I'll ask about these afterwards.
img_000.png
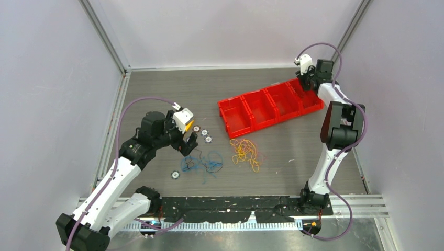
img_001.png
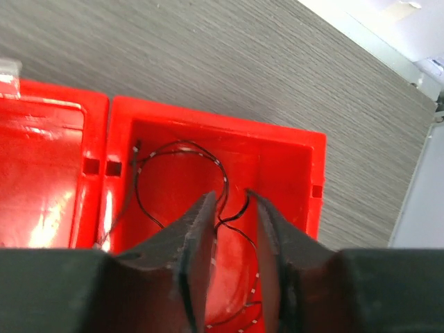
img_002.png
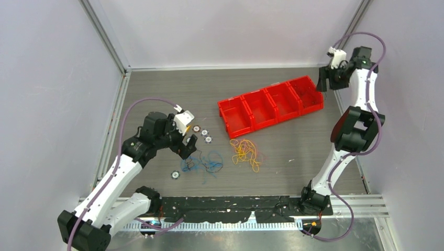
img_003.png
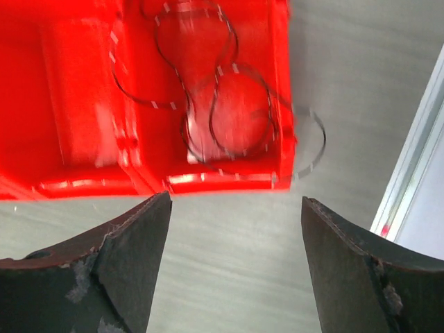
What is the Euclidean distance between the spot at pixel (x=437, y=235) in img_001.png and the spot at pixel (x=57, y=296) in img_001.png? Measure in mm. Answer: Approximately 350 millimeters.
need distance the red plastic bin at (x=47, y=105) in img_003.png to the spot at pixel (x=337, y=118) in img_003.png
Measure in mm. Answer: Approximately 282 millimeters.
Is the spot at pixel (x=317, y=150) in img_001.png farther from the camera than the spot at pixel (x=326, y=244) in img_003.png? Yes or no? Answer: Yes.
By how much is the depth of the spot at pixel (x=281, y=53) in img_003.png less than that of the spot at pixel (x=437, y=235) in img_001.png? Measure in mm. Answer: 86 millimeters.
